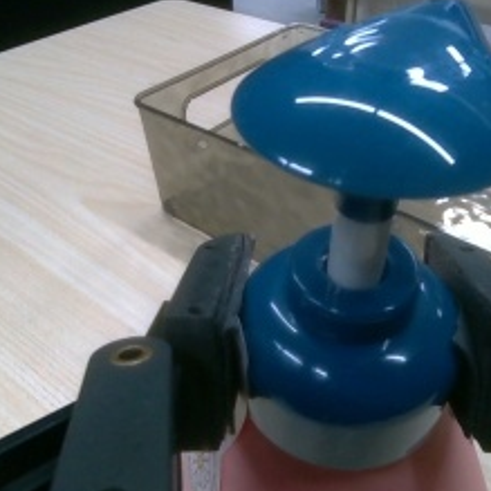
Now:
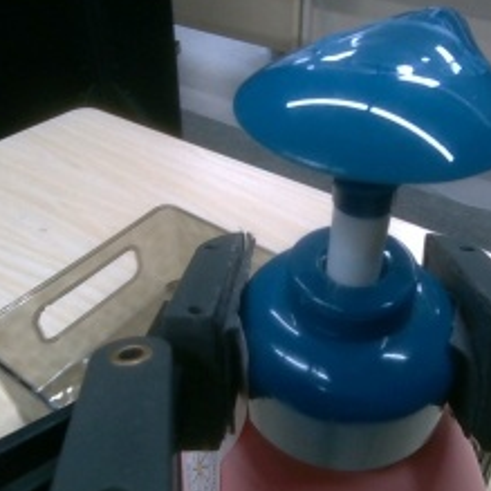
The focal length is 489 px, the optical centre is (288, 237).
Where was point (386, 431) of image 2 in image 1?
on the gripper
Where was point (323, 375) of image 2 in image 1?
moved
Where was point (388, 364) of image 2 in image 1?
moved
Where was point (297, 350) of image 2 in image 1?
moved
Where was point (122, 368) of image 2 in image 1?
on the gripper
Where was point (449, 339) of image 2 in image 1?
on the gripper
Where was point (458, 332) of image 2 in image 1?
on the gripper
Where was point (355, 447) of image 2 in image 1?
on the gripper
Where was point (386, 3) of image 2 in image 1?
out of view
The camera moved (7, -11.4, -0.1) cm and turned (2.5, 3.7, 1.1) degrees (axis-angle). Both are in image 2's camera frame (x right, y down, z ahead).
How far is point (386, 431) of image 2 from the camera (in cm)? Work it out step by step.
Same point in image 1: it moves with the camera, so can't triangulate
Estimated depth ≈ 7.4 cm
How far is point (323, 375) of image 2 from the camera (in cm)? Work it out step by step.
Same point in image 1: it moved, so can't triangulate
Estimated depth ≈ 7.2 cm
